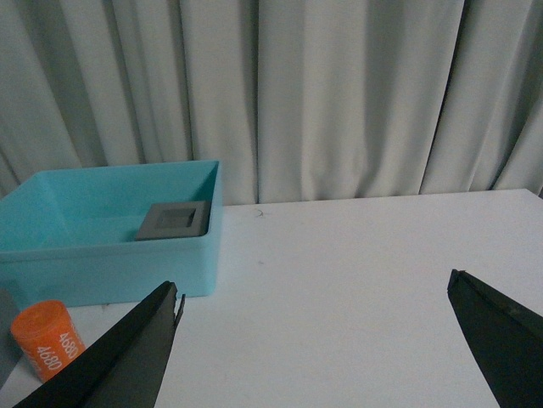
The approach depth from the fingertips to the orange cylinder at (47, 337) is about 0.139m.
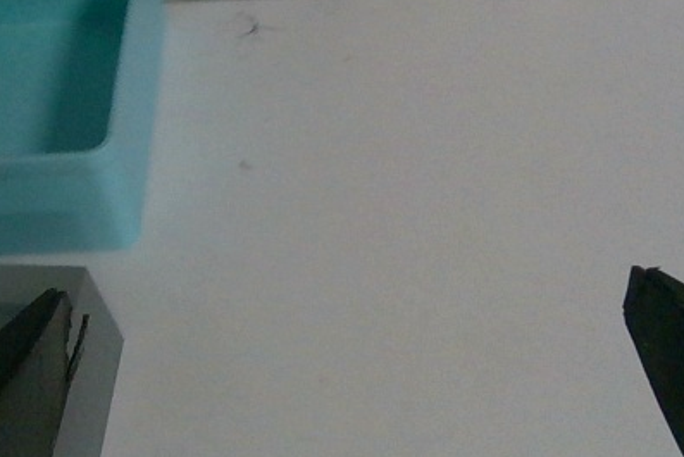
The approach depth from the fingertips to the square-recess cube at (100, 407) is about 0.160m.
